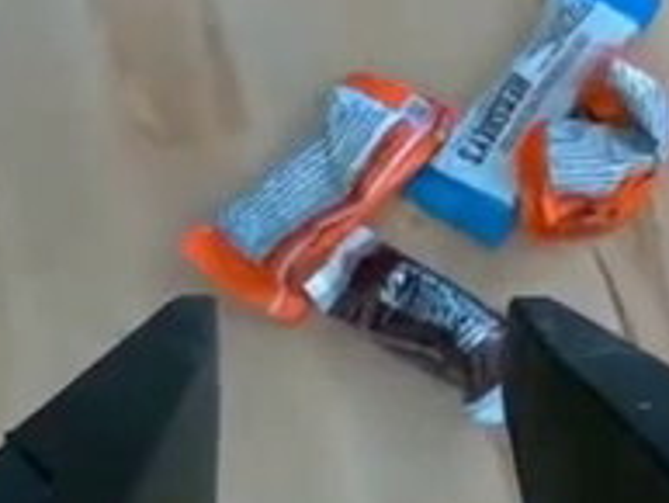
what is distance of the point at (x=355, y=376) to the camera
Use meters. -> 0.330 meters
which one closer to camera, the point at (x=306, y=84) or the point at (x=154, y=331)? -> the point at (x=154, y=331)
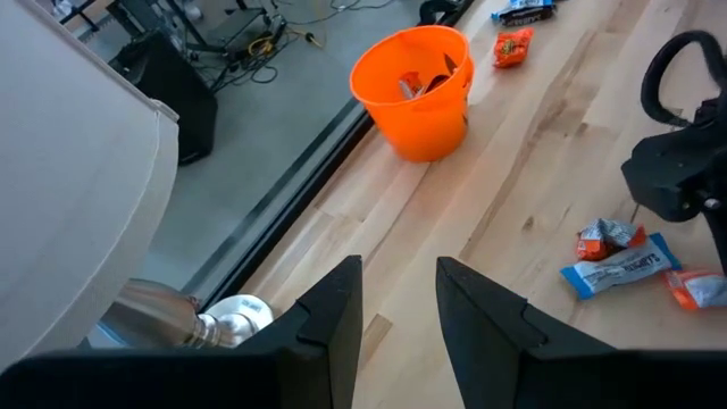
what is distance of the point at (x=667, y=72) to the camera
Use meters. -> 0.431 meters
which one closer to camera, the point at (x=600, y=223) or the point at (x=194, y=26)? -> the point at (x=600, y=223)
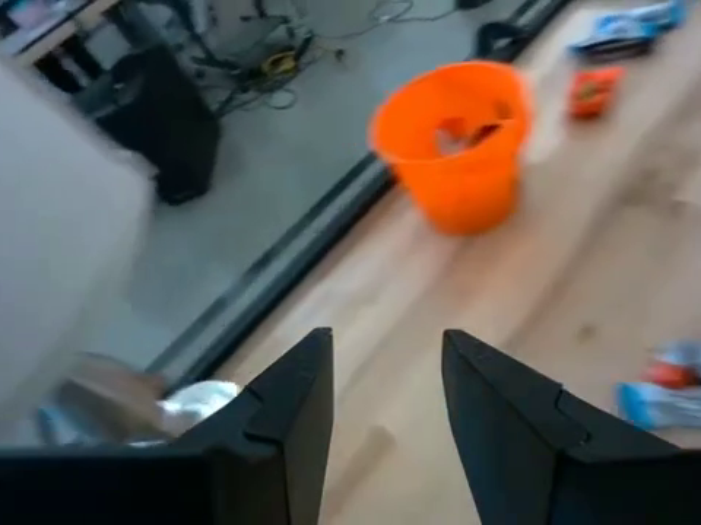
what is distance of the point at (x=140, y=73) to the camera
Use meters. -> 2.155 meters
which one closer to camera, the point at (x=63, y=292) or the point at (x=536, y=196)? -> the point at (x=63, y=292)
